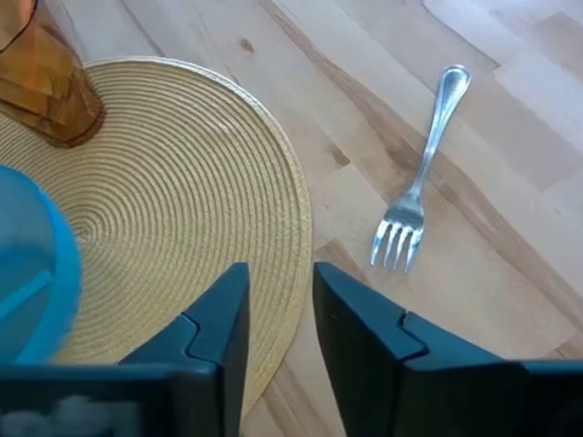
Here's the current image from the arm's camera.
(1) How far away from the viewer does the silver fork sit, in centimetres? Roughly is fine.
Solution: 27 cm
(2) Would you need to slide right to line up with the silver fork?
Solution: Yep
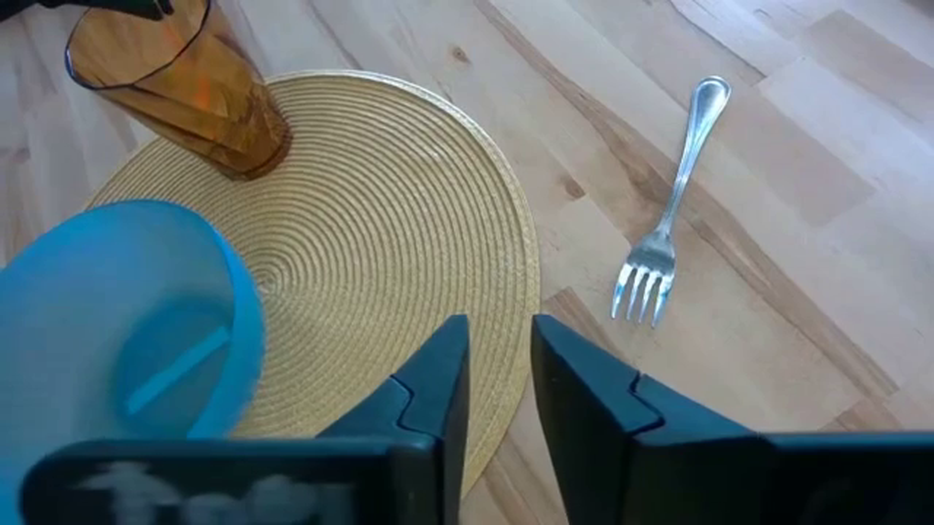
(3) How far away from the viewer does the silver fork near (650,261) sit, in centimetres? Roughly is fine.
Solution: 27 cm
(4) Would you need to slide right to line up with the silver fork?
Solution: Yep
